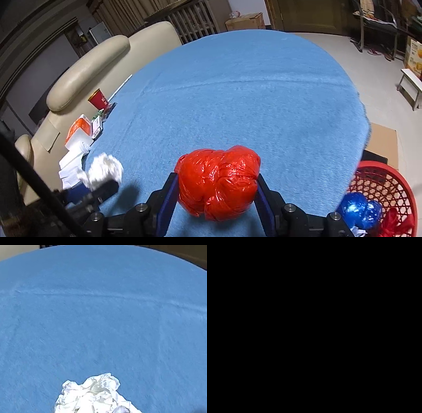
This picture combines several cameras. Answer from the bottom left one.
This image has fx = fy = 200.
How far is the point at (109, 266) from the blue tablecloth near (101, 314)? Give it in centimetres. 23 centimetres.
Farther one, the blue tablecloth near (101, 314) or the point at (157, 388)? The blue tablecloth near (101, 314).
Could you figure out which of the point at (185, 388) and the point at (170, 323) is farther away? The point at (170, 323).
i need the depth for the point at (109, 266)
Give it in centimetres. 49 centimetres.
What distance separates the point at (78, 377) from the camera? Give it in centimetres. 22 centimetres.
